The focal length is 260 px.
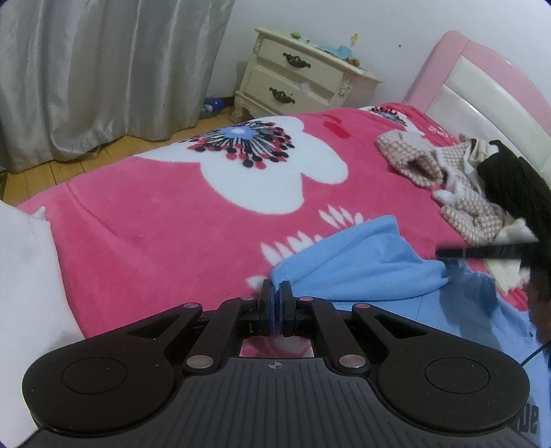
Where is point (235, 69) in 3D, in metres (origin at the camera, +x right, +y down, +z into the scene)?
(-0.217, -0.837, 1.185)

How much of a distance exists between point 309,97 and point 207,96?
1.795 feet

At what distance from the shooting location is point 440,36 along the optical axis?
81.0cm

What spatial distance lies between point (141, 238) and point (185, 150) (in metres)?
0.110

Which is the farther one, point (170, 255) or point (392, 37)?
point (392, 37)

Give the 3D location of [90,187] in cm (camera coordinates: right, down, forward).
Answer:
(-14.1, -2.9, 15.7)

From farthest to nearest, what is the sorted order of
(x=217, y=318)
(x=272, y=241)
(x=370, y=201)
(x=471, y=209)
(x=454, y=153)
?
(x=454, y=153)
(x=471, y=209)
(x=370, y=201)
(x=272, y=241)
(x=217, y=318)

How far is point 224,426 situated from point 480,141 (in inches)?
27.23

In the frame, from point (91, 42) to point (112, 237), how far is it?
0.908 metres

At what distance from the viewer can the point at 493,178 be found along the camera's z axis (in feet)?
1.199

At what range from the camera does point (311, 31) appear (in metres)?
1.110

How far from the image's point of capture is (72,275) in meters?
0.111

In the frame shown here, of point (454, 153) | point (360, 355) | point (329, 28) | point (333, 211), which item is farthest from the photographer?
point (329, 28)

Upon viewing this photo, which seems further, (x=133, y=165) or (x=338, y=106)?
(x=338, y=106)

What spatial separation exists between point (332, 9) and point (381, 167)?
1.319 meters

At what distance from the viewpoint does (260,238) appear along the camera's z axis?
0.604 ft

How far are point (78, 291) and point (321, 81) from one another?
3.586 ft

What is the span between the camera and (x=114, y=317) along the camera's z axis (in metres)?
0.109

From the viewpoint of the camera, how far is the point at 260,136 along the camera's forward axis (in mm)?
283

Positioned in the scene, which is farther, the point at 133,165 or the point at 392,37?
the point at 392,37

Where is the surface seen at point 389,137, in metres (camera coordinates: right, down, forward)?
(0.204, -0.161, 0.416)

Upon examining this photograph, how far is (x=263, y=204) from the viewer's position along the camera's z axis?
8.29 inches

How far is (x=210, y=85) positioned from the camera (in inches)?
45.19
